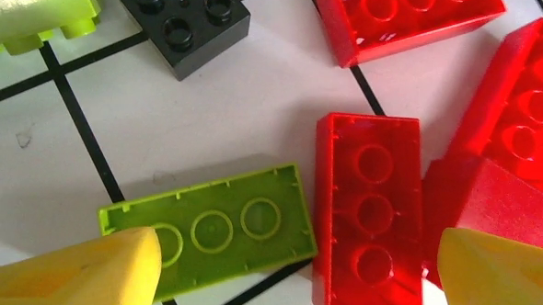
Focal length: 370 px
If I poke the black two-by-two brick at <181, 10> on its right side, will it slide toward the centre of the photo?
No
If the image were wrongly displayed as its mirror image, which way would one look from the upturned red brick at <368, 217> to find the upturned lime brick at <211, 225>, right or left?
Right
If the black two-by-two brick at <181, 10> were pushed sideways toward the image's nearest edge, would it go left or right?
Left
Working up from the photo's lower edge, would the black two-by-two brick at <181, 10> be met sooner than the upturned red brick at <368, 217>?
No
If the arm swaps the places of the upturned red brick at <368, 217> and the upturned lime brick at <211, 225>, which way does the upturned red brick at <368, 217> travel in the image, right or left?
Left
